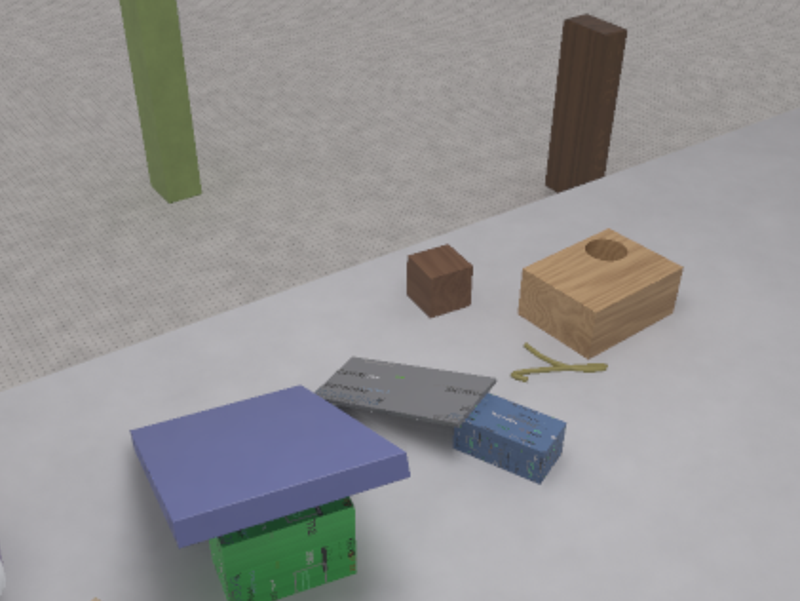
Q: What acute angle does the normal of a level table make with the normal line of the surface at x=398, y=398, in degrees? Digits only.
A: 14
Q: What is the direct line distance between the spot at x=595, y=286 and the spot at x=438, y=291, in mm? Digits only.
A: 153
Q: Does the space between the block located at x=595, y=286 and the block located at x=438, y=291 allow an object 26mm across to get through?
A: yes
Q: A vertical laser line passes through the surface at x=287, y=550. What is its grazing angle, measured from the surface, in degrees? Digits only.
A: 0
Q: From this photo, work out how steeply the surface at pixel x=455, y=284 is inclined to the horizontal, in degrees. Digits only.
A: 90
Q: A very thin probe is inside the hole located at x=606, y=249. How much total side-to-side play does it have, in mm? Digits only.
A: 43
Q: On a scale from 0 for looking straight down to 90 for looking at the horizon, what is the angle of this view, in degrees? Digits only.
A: 56
